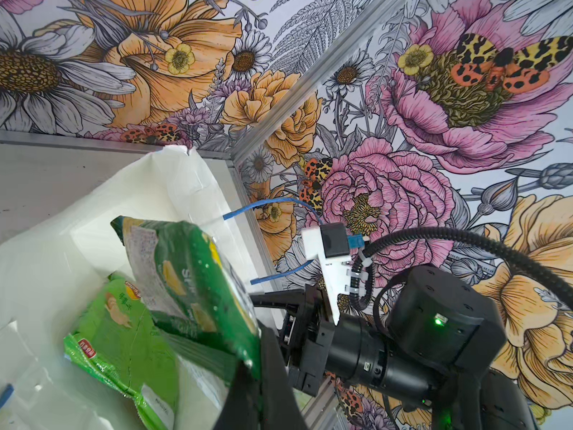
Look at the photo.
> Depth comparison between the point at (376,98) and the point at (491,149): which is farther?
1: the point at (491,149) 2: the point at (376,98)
2
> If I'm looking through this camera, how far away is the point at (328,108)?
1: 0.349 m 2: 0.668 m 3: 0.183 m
2
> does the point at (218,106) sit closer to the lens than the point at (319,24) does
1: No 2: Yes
1
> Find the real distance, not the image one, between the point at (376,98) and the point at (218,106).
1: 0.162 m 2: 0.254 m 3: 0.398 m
3
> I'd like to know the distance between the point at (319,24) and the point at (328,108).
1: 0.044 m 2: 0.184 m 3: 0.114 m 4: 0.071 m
2
